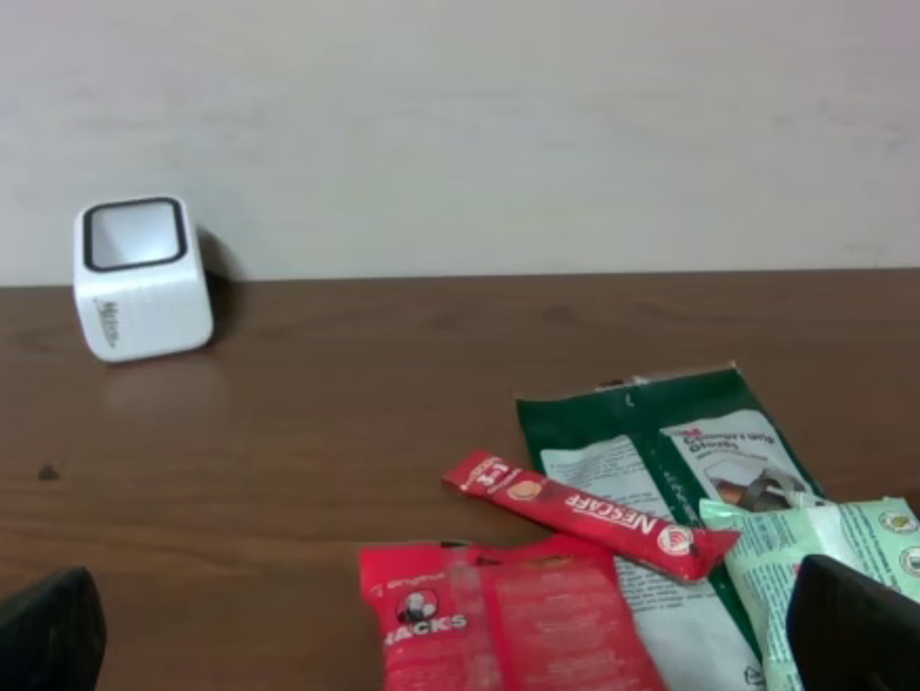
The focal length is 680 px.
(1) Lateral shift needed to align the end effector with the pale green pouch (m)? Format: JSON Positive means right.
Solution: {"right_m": 0.171}
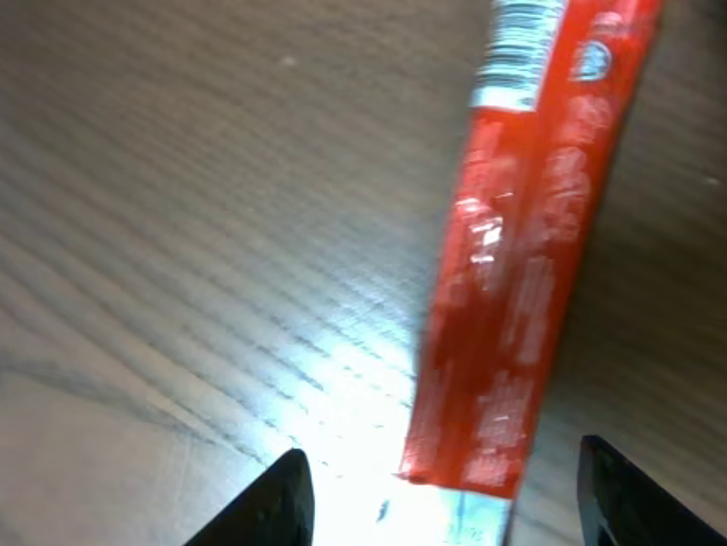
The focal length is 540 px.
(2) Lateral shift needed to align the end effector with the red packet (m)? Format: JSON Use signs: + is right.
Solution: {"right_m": 0.027}
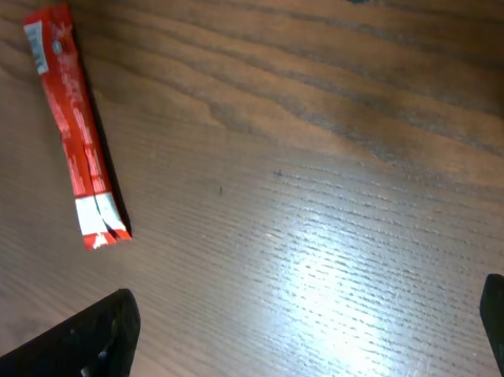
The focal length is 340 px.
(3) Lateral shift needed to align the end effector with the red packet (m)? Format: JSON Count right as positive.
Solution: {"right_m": -0.156}
